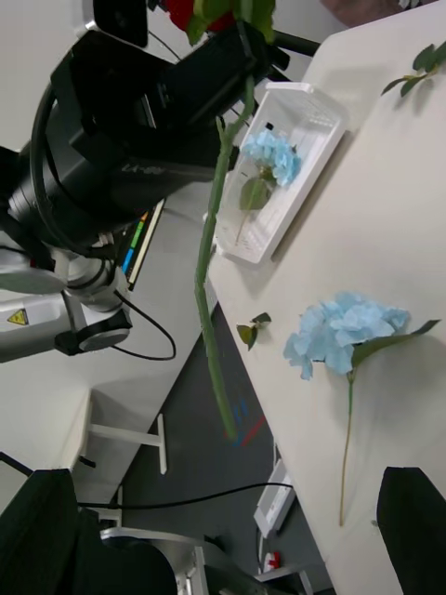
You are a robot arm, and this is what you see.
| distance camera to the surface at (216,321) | 295.1 cm |
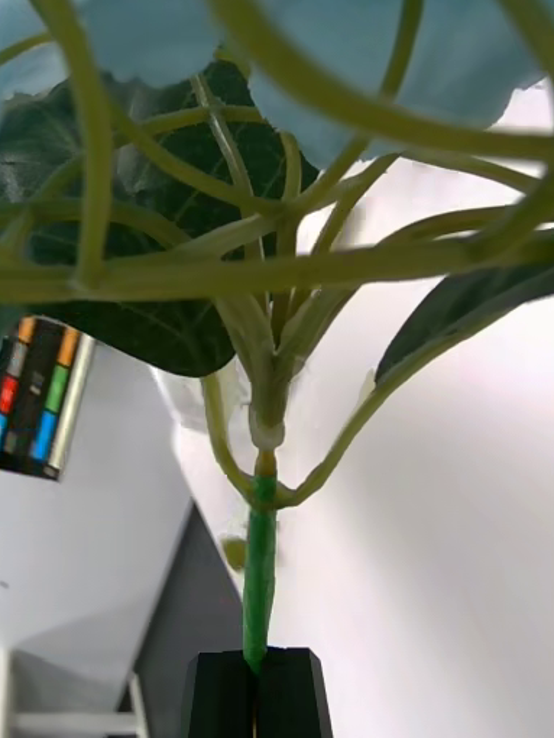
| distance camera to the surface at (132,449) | 258.1 cm |
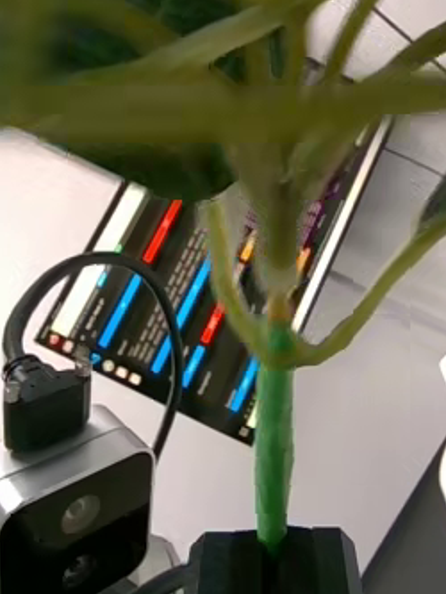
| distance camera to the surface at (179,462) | 263.2 cm |
